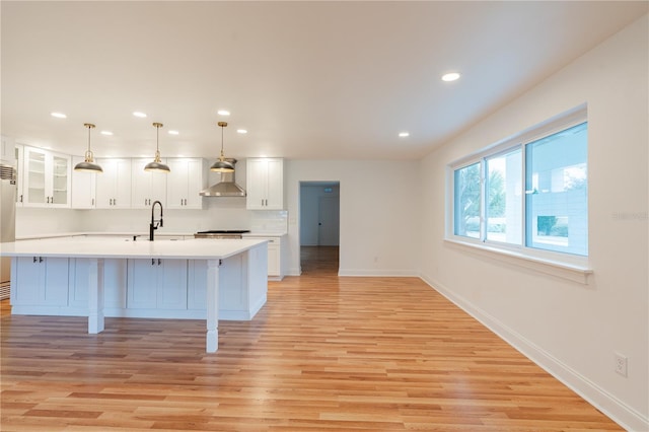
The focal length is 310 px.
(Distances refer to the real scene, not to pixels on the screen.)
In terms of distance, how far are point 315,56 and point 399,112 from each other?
1.47 metres

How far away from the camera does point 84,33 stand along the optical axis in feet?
6.44

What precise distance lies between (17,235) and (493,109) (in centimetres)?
729

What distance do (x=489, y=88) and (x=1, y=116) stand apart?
5267 mm

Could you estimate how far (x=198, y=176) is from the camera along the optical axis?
6.09 metres

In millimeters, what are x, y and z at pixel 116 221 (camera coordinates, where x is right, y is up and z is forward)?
(-4383, -117, 6523)

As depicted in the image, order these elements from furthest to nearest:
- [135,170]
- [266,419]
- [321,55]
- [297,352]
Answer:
[135,170]
[297,352]
[321,55]
[266,419]

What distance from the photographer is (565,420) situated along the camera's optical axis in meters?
1.87

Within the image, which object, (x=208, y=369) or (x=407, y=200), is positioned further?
(x=407, y=200)

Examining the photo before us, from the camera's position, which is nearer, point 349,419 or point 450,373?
point 349,419

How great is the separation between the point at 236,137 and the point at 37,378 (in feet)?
11.0

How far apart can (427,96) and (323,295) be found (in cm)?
316

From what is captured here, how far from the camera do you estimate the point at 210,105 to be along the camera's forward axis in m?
3.22

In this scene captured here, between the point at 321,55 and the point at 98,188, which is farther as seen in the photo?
the point at 98,188

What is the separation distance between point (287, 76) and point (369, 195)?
4106mm

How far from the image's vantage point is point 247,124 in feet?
12.7

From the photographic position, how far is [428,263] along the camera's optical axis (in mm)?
5797

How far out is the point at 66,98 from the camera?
3037mm

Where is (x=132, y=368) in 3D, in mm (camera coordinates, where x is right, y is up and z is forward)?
(-1525, -1211, 2461)

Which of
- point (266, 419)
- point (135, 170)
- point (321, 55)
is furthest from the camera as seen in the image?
point (135, 170)

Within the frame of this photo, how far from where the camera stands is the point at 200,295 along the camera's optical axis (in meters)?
3.63

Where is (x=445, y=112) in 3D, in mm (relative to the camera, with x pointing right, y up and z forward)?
(1316, 1129, 3369)

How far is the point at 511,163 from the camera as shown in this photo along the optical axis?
11.1 feet
